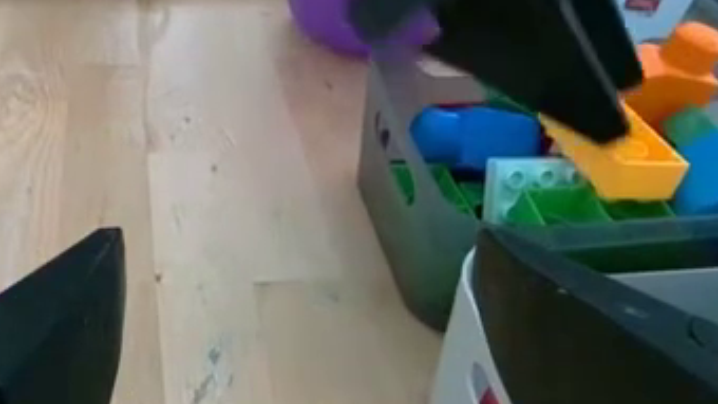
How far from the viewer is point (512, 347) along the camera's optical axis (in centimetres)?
10.1

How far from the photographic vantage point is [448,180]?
1.081ft

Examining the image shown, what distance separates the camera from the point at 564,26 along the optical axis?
226mm

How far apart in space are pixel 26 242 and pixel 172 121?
12.2cm

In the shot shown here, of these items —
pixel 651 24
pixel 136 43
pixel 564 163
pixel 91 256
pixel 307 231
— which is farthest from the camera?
pixel 651 24

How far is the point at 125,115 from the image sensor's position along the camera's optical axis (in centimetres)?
40.0

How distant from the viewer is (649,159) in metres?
0.302

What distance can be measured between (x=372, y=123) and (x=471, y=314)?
13.6 centimetres

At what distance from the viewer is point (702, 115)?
37.8 centimetres

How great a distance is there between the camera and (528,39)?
0.231 metres

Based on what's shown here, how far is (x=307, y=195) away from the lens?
38.3 centimetres

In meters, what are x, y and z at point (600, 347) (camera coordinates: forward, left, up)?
(0.082, -0.026, -0.016)

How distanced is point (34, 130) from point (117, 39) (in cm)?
11.0

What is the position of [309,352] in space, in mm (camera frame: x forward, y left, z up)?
(311, 23, -66)

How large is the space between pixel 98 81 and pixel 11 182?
103 mm

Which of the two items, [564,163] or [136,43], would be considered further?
[136,43]

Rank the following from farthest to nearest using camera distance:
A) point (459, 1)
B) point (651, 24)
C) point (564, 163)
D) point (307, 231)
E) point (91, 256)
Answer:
1. point (651, 24)
2. point (307, 231)
3. point (564, 163)
4. point (459, 1)
5. point (91, 256)

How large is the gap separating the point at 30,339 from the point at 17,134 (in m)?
0.348

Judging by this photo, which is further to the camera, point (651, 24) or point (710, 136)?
point (651, 24)

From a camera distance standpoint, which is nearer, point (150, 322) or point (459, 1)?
point (459, 1)

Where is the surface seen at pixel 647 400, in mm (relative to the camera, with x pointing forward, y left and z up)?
(76, -28, -19)

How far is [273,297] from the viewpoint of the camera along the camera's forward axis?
328 millimetres

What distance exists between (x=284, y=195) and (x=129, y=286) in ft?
0.335
